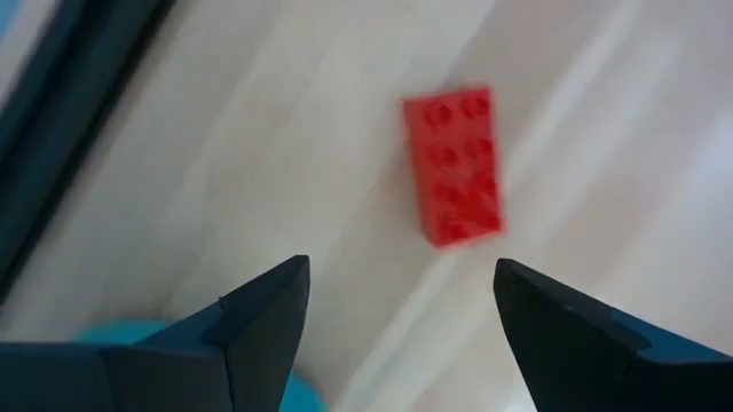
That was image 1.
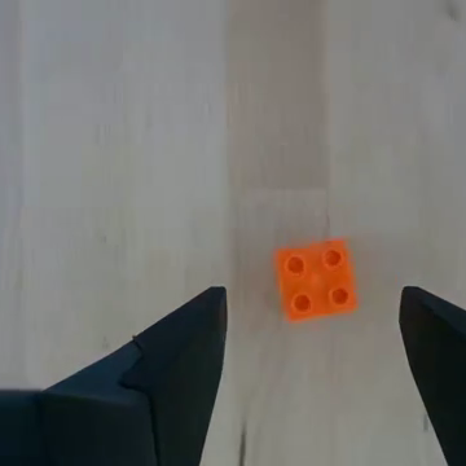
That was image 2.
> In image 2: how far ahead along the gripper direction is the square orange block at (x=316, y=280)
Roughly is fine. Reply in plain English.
Measured along the approach axis, the fingertips are short of the square orange block at (x=316, y=280) by 6 cm.
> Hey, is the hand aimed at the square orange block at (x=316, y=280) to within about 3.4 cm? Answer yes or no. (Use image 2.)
Yes.
